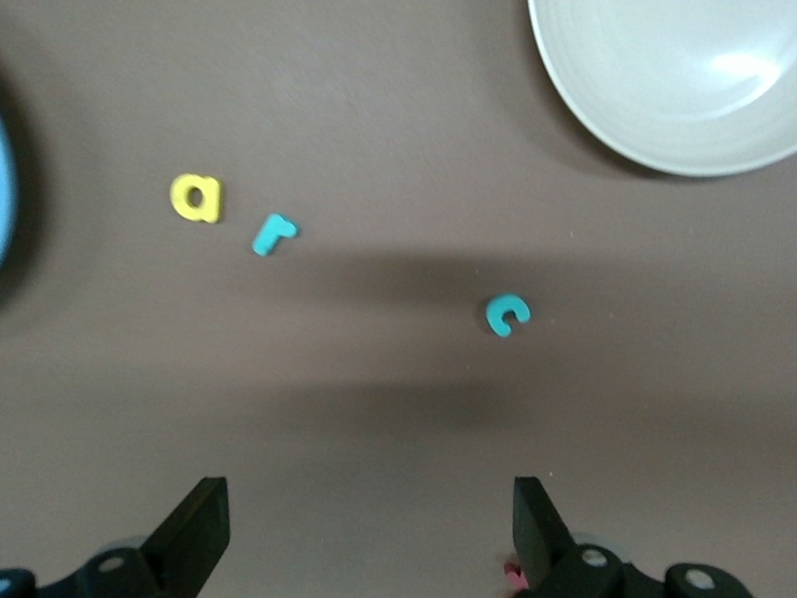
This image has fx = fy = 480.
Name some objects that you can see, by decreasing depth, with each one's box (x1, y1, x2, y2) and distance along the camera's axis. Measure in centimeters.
- yellow letter a: [171, 174, 222, 223]; 26.6 cm
- white bowl: [529, 0, 797, 177]; 25.8 cm
- blue bowl: [0, 121, 17, 265]; 23.9 cm

